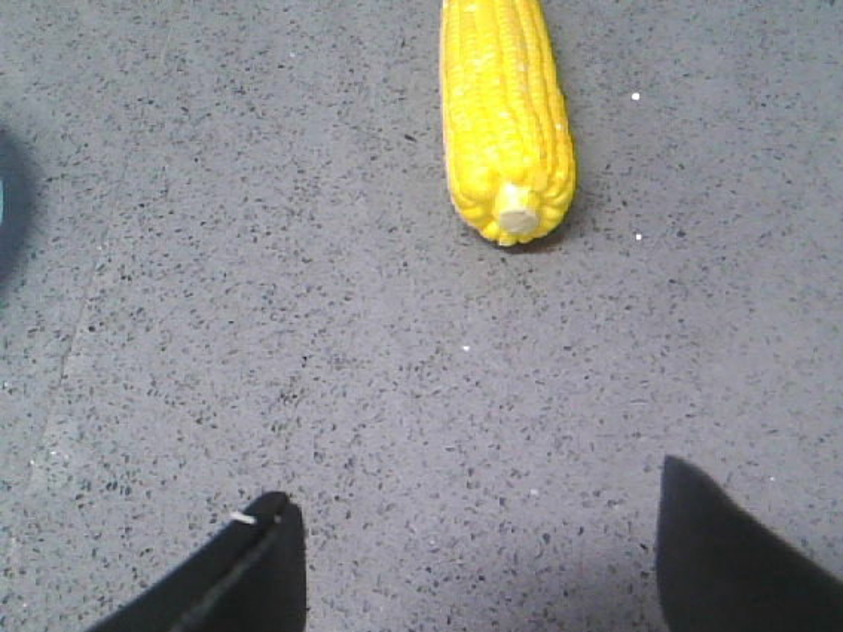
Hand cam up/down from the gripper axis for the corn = Up.
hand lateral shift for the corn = 1cm right.
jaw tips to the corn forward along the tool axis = 18cm.
